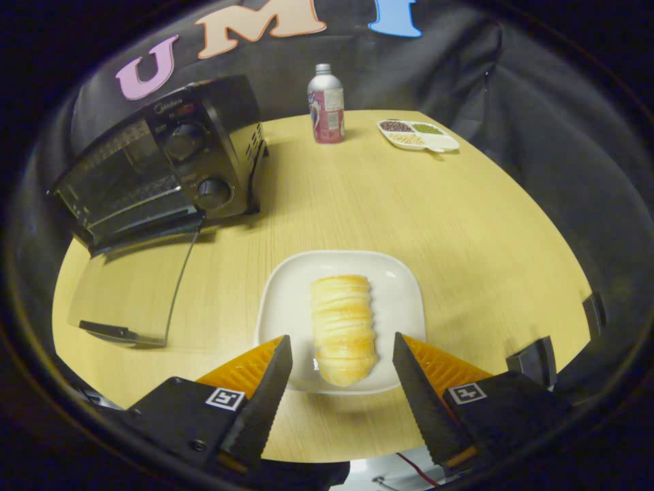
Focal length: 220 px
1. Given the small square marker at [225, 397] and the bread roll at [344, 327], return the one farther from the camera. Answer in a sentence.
Of the small square marker at [225, 397] and the bread roll at [344, 327], the one sitting further away is the bread roll.
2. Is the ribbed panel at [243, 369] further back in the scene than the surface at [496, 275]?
No
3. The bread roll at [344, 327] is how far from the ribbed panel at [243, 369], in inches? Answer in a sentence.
In the real scene, the ribbed panel at [243, 369] and the bread roll at [344, 327] are separated by 3.5 in, point to point.
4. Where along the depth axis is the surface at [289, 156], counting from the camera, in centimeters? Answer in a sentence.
Relative to the camera, the surface at [289, 156] sits at a depth of 38.1 cm.
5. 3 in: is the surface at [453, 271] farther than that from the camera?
Yes
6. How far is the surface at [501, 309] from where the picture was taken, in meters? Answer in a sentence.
The distance from the camera to the surface at [501, 309] is 0.169 m.
